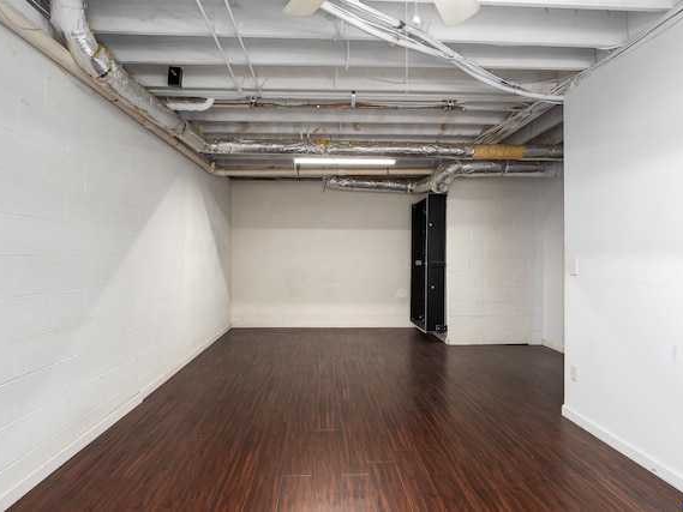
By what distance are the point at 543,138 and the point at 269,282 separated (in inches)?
178

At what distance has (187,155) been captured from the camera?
364cm

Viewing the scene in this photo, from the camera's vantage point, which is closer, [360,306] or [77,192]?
[77,192]

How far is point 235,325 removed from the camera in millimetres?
5719

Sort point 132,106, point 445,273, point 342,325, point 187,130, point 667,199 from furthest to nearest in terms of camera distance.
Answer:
point 342,325
point 445,273
point 187,130
point 132,106
point 667,199

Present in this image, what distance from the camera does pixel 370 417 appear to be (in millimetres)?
2603

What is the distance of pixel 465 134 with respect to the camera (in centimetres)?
386

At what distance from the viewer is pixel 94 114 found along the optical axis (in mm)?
2220

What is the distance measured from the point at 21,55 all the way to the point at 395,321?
17.6 ft

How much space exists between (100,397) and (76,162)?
160 centimetres

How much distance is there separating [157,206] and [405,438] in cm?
290

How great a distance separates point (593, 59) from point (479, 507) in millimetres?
3013

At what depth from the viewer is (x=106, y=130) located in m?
2.35

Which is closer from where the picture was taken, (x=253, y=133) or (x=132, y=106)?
(x=132, y=106)

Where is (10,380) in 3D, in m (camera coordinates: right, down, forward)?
(-1.64, 0.62, 1.59)

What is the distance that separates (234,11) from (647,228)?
9.33 ft

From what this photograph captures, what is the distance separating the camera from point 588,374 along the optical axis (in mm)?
2526

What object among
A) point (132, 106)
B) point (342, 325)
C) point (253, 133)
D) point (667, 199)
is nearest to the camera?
point (667, 199)

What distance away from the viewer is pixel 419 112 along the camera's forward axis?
3.31 meters

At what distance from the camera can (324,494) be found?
1761 millimetres

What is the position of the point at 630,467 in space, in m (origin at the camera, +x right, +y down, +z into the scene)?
(1.75, 1.28, 2.09)

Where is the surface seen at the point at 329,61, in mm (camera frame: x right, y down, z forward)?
(-90, -1391, 2393)

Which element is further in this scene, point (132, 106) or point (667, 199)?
point (132, 106)
